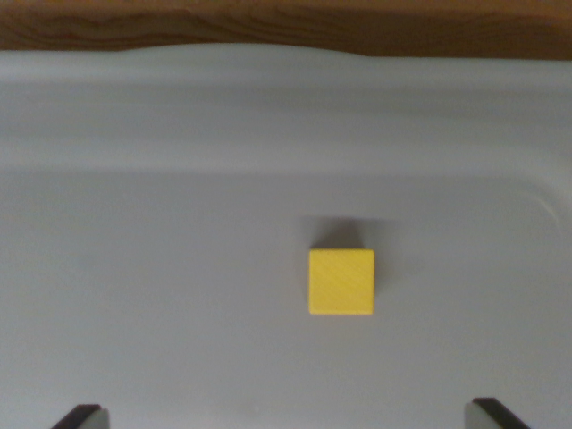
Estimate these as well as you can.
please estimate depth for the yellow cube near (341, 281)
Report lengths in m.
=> 0.369 metres
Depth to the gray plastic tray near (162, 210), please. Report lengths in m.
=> 0.412 metres
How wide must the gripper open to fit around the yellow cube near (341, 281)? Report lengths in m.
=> 0.044 metres
